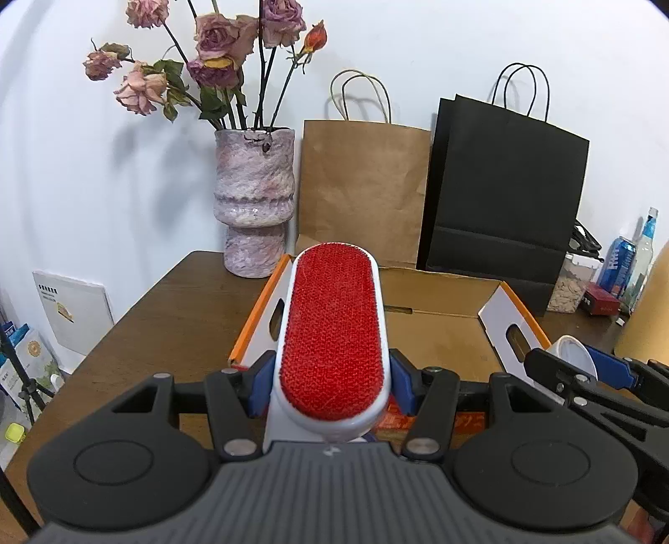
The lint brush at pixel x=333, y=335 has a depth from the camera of 0.142m.
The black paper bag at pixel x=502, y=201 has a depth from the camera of 0.414m.
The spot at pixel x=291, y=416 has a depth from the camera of 0.117m.
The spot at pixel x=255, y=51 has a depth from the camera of 0.431m.
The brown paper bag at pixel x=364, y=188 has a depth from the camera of 0.472m.
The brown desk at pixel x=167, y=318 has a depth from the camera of 0.392m.
